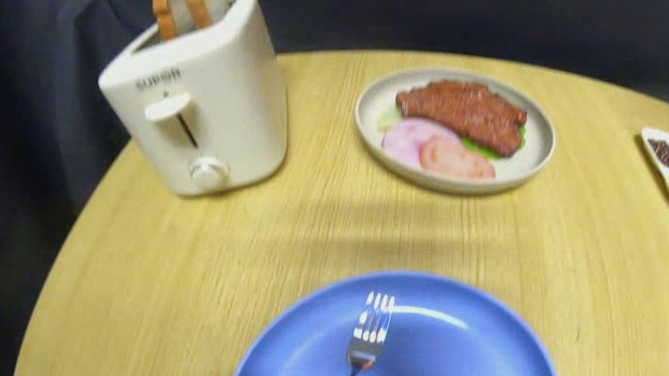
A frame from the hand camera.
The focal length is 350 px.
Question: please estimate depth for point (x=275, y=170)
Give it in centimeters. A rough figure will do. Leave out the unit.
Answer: 34

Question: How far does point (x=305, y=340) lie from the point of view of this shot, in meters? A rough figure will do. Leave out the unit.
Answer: 0.20

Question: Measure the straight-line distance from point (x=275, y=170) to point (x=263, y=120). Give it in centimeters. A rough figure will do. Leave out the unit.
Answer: 7

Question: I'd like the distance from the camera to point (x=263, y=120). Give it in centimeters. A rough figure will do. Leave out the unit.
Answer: 29

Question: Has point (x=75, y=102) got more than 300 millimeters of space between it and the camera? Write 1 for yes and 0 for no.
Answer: 1

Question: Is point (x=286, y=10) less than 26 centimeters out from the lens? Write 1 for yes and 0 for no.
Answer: 0

